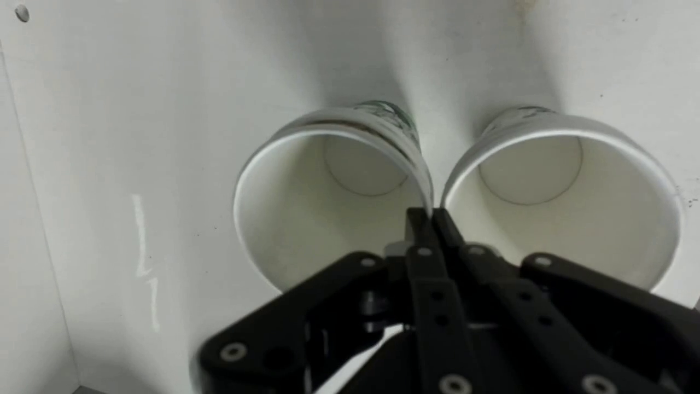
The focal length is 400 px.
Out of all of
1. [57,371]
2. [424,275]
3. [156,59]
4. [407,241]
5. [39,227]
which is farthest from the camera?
[57,371]

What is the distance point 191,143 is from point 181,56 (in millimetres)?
71

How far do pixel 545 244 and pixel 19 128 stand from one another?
47.2 cm

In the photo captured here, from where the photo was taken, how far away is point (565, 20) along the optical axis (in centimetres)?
24.9

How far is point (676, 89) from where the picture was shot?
0.816 feet

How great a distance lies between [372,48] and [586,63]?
0.454 ft

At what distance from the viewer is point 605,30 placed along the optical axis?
24.6cm

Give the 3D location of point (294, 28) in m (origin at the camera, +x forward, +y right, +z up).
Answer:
(0.290, -0.042, 0.123)

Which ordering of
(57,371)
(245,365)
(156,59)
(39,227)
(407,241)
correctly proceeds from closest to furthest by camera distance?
(245,365), (407,241), (156,59), (39,227), (57,371)

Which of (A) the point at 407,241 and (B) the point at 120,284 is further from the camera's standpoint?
(B) the point at 120,284

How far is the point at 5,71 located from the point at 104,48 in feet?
0.38

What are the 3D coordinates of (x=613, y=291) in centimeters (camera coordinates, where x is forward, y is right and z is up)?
(10.6, 6.9, -2.5)

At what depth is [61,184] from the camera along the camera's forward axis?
40.2 centimetres

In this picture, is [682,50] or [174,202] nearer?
[682,50]

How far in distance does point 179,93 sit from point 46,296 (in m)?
0.31

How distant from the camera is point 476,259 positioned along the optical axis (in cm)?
12.3

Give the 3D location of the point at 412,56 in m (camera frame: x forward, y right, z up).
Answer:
(0.278, 0.041, 0.098)

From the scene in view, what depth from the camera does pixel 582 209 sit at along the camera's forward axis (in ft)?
0.81

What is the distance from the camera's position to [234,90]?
1.044 feet

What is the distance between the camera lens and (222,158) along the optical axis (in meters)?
0.34

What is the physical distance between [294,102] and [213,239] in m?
0.16

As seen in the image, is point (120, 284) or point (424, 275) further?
point (120, 284)

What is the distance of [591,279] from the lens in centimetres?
11.1
